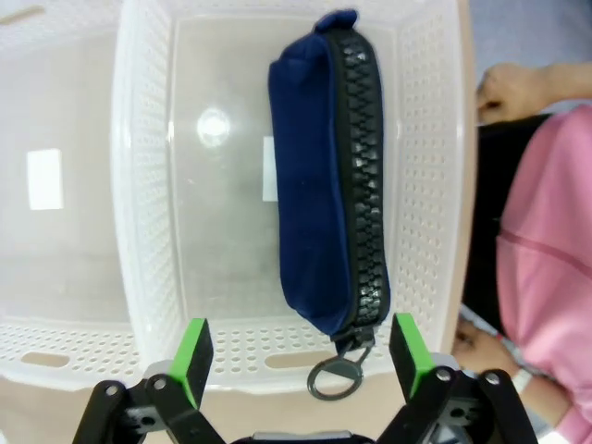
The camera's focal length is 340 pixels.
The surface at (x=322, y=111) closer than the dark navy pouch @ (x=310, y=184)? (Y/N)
Y.
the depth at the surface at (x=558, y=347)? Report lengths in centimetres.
The surface at (x=558, y=347) sits about 28.1cm away.
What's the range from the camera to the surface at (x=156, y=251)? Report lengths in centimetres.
It's about 22.0cm away.
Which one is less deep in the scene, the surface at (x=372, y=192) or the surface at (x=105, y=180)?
Should be the surface at (x=372, y=192).
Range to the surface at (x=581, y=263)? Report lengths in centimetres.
It's 25.0cm away.
